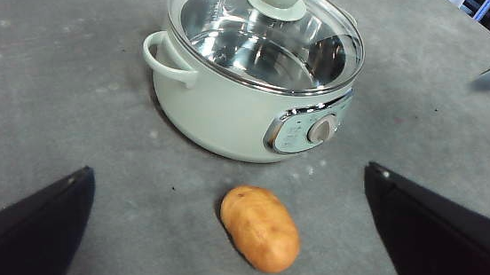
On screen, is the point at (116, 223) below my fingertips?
Yes.

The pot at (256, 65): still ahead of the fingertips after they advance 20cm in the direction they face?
Yes

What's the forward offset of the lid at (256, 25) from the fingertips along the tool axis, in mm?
The gripper's remaining advance to be level with the lid at (256, 25) is 333mm.

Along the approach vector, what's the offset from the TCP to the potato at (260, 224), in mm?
For the fingertips to be even with the potato at (260, 224), the arm must advance 196mm.

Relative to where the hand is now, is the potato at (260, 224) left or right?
In the photo, the potato at (260, 224) is found to the right of the gripper.

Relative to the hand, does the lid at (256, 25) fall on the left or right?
In the photo, the lid at (256, 25) is found to the right of the gripper.

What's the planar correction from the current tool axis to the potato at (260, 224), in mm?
The in-plane displacement from the gripper axis to the potato at (260, 224) amounts to 28mm right and 173mm down.

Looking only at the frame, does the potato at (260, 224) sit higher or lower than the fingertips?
In the frame, the potato at (260, 224) appears lower than the fingertips.

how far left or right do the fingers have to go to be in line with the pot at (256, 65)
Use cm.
The sideways correction needed to align the end effector with the pot at (256, 65) is 3.6cm right.

